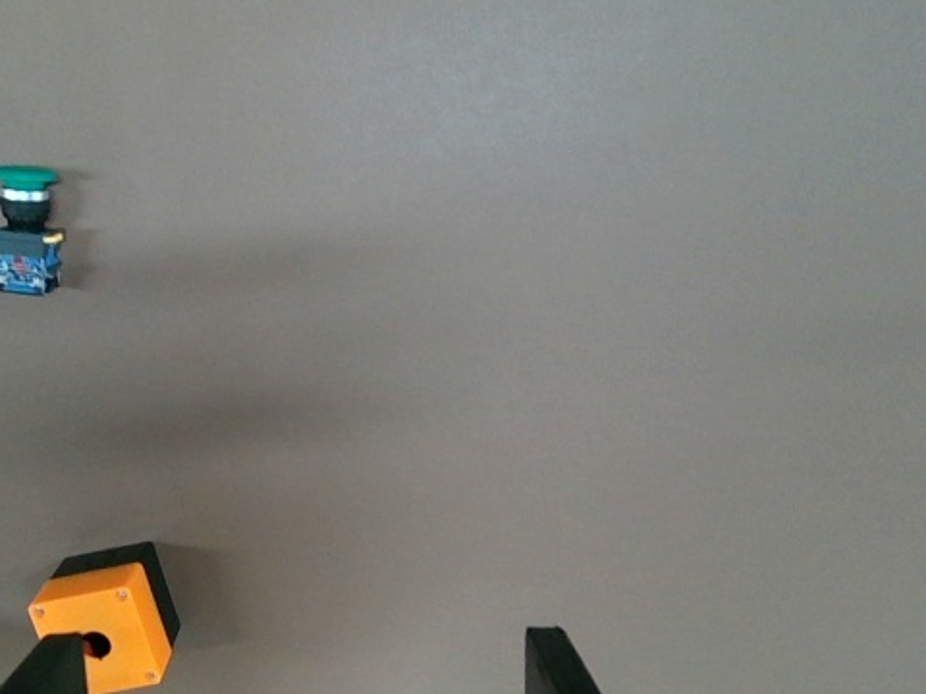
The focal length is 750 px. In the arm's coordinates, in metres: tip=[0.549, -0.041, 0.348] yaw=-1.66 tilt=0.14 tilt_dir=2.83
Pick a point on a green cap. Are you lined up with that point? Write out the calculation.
Green cap: at (18, 176)
Spot straight below the gripper: (350, 327)
Gap right in the image ~ -0.199 m
Gap up in the image ~ 0.102 m
Image right, in the arm's axes = (cos(yaw), sin(yaw)) = (cos(-1.66), sin(-1.66)) = (-0.089, -0.996)
Image up, in the arm's axes = (-sin(yaw), cos(yaw)) = (0.996, -0.089)
Move = gap right * image right + gap up * image up = -0.199 * (-0.089, -0.996) + 0.102 * (0.996, -0.089) = (0.119, 0.189) m
Goal = tip + move = (0.549, -0.041) + (0.119, 0.189) = (0.668, 0.148) m
Distance to move = sqrt(0.119**2 + 0.189**2) = 0.223 m
Lined up (within 0.02 m)? 0.223 >= 0.02, so no
